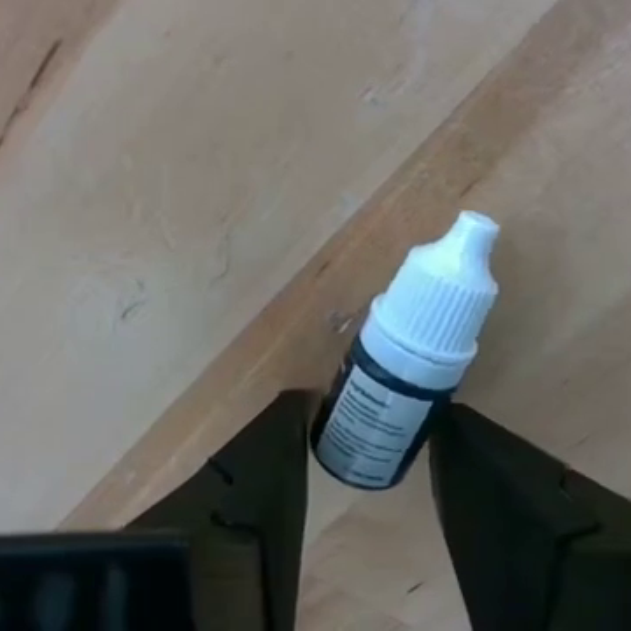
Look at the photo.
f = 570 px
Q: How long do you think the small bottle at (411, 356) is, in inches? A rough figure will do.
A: 2
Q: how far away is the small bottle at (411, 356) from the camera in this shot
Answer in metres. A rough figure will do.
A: 0.08
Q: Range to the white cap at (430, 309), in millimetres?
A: 80
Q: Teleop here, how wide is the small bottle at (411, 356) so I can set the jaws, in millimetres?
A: 16
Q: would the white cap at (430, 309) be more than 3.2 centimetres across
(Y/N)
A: N
